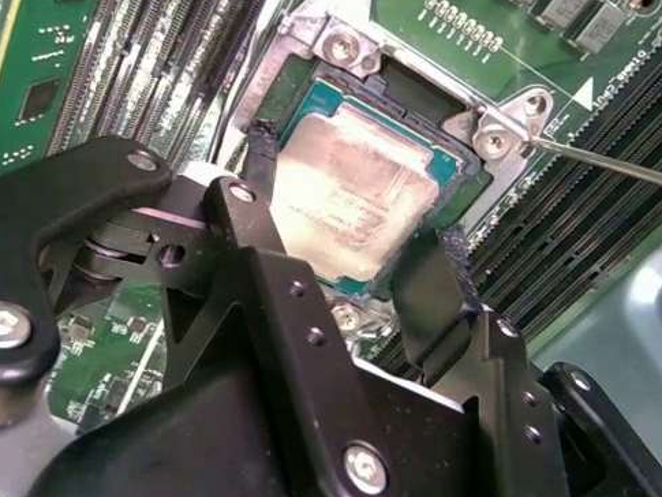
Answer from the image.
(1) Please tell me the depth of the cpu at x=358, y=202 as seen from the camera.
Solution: 149 mm
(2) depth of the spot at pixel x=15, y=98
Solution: 112 mm
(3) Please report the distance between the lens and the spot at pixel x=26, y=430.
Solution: 61 mm
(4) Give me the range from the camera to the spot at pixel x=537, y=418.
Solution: 94 mm
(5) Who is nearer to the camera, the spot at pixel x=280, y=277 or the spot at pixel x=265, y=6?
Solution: the spot at pixel x=280, y=277
